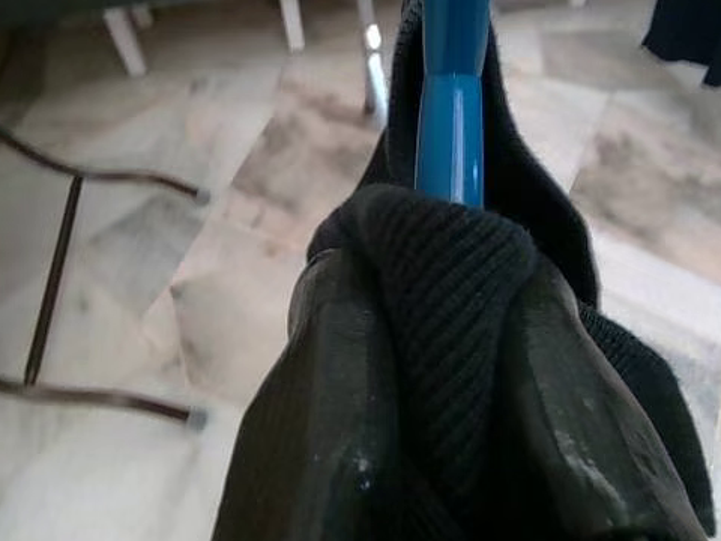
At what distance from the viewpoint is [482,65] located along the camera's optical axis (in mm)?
103

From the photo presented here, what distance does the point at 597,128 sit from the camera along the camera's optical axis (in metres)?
1.177

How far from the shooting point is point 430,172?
96 millimetres

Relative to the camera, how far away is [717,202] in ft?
3.392

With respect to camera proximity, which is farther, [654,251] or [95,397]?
[654,251]

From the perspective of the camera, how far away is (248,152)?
1.213 meters

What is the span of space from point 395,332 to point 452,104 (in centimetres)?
5.0

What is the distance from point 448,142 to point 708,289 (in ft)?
3.253

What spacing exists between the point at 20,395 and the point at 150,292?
280 millimetres

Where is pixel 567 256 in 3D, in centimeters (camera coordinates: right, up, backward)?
(4.0, 0.3, -11.5)

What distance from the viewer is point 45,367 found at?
3.042 ft

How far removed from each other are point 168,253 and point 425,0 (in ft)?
3.326

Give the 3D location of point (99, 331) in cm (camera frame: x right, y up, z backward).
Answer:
(-40.6, -9.4, -95.9)

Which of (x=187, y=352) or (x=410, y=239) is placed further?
(x=187, y=352)

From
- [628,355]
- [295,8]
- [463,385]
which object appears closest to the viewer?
[463,385]

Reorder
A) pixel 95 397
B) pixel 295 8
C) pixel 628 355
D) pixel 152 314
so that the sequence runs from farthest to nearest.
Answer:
pixel 295 8, pixel 152 314, pixel 95 397, pixel 628 355

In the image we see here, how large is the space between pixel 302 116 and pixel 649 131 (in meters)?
0.709

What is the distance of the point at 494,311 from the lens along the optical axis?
0.062 metres

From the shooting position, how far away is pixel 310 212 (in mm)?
1095

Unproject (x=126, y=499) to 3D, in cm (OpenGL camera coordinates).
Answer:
(-30.3, -29.7, -80.8)

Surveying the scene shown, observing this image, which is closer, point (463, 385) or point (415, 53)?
point (463, 385)

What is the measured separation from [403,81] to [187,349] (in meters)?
0.872

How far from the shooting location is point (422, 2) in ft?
0.329
